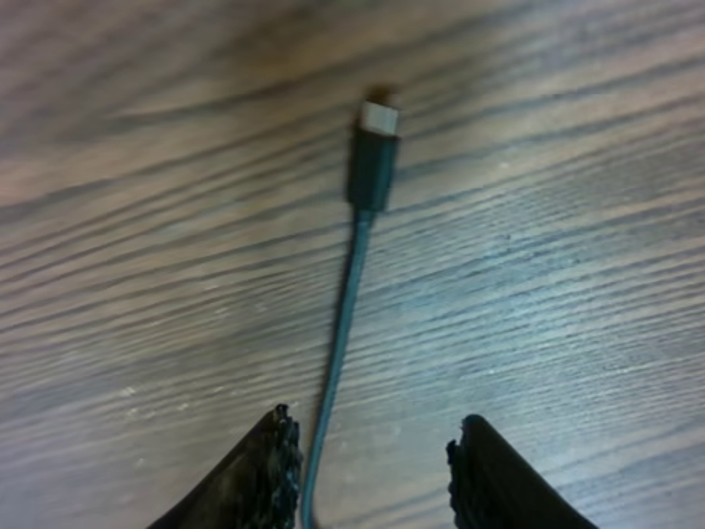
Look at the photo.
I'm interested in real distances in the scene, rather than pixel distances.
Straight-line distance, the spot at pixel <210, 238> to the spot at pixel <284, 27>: 6 cm.
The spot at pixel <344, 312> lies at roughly 15 cm from the camera.
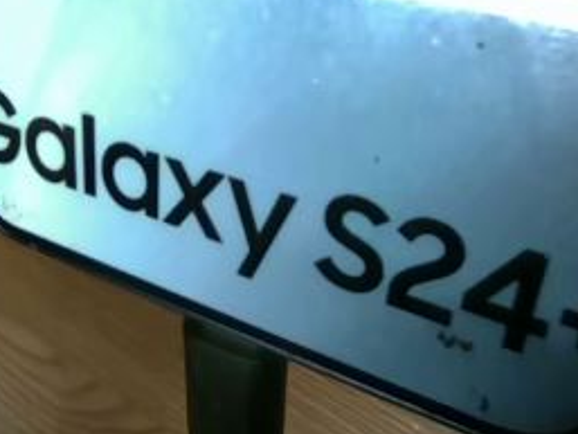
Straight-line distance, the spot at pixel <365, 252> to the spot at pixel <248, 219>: 1 cm.
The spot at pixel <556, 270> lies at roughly 6 cm from the camera.
